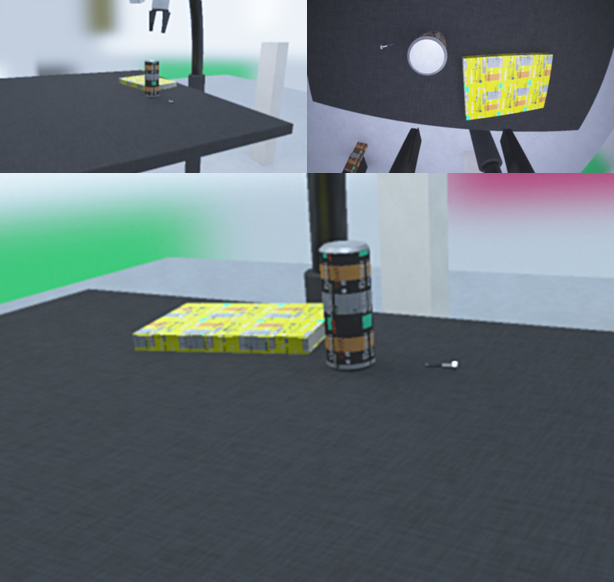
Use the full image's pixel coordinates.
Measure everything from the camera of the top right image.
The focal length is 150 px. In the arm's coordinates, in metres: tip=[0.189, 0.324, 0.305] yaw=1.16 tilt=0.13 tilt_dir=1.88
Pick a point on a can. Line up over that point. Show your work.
Can: pixel (428, 53)
Where the gripper would land: (449, 62)
Offset right in the picture ~ -0.032 m
Offset up in the picture ~ 0.049 m
Picture right, in the arm's axes = (cos(yaw), sin(yaw)) = (cos(1.16), sin(1.16)) = (0.399, 0.917)
Picture up, in the arm's axes = (-sin(yaw), cos(yaw)) = (-0.917, 0.399)
Move = offset right * picture right + offset up * picture up = -0.032 * (0.399, 0.917) + 0.049 * (-0.917, 0.399) = (-0.058, -0.010) m
New position = tip + move = (0.189, 0.324) + (-0.058, -0.010) = (0.131, 0.314) m
Length of the move = sqrt((-0.058)**2 + (-0.010)**2) = 0.059 m
Already lined up (within 0.02 m)? 0.059 >= 0.02, so no
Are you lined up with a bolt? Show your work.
Bolt: pixel (383, 46)
Where the gripper would land: (449, 62)
Offset right in the picture ~ -0.144 m
Offset up in the picture ~ 0.043 m
Picture right, in the arm's axes = (cos(yaw), sin(yaw)) = (cos(1.16), sin(1.16)) = (0.399, 0.917)
Picture up, in the arm's axes = (-sin(yaw), cos(yaw)) = (-0.917, 0.399)
Move = offset right * picture right + offset up * picture up = -0.144 * (0.399, 0.917) + 0.043 * (-0.917, 0.399) = (-0.097, -0.115) m
New position = tip + move = (0.189, 0.324) + (-0.097, -0.115) = (0.092, 0.209) m
Length of the move = sqrt((-0.097)**2 + (-0.115)**2) = 0.150 m
Lined up (within 0.02 m)? 0.150 >= 0.02, so no
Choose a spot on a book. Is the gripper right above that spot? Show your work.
Book: pixel (505, 83)
Where the gripper would land: (449, 62)
Offset right in the picture ~ 0.130 m
Offset up in the picture ~ -0.046 m
Picture right, in the arm's axes = (cos(yaw), sin(yaw)) = (cos(1.16), sin(1.16)) = (0.399, 0.917)
Picture up, in the arm's axes = (-sin(yaw), cos(yaw)) = (-0.917, 0.399)
Move = offset right * picture right + offset up * picture up = 0.130 * (0.399, 0.917) + (-0.046) * (-0.917, 0.399) = (0.094, 0.101) m
New position = tip + move = (0.189, 0.324) + (0.094, 0.101) = (0.283, 0.425) m
Length of the move = sqrt(0.094**2 + 0.101**2) = 0.138 m
Lined up (within 0.02 m)? 0.138 >= 0.02, so no
